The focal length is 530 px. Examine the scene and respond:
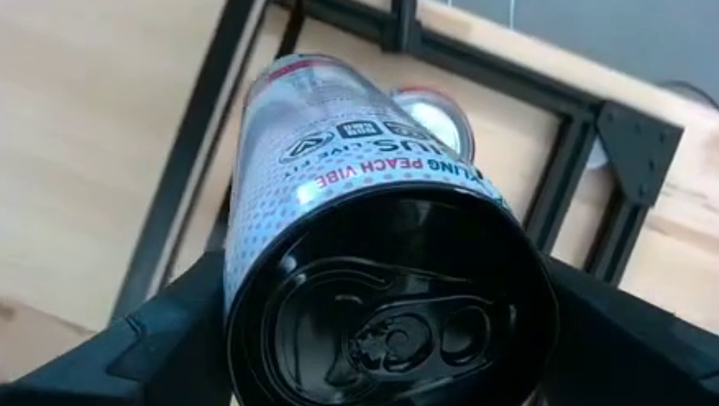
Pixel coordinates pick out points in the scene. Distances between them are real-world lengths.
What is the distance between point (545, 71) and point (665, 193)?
0.418 ft

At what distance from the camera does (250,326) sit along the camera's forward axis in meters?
0.083

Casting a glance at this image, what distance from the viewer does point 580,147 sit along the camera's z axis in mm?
380

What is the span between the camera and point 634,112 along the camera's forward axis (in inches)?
14.68

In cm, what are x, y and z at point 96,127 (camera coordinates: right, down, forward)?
(-11.8, -3.4, 23.5)

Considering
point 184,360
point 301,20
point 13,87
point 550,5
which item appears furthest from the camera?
point 550,5

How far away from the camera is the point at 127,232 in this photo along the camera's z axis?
0.785ft

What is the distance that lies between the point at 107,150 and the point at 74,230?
0.039m

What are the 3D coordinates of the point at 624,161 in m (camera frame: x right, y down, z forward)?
(0.184, -0.029, 0.375)

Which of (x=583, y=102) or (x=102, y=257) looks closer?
(x=102, y=257)

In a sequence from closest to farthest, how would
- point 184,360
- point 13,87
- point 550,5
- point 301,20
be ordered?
1. point 184,360
2. point 13,87
3. point 301,20
4. point 550,5

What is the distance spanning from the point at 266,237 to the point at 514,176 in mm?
337

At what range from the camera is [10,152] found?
0.768ft

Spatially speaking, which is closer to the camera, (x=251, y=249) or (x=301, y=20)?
(x=251, y=249)

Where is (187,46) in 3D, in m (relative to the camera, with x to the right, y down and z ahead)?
(-0.076, -0.069, 0.234)

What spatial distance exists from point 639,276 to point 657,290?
17mm

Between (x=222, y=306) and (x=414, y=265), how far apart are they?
3.1 centimetres

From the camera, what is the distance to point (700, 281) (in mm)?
402

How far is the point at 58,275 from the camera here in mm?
239

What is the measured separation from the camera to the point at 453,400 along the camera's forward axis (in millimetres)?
93

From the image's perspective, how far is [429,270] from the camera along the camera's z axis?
0.087 m

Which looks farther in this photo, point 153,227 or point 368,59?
point 368,59

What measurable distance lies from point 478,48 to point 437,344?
1.055ft
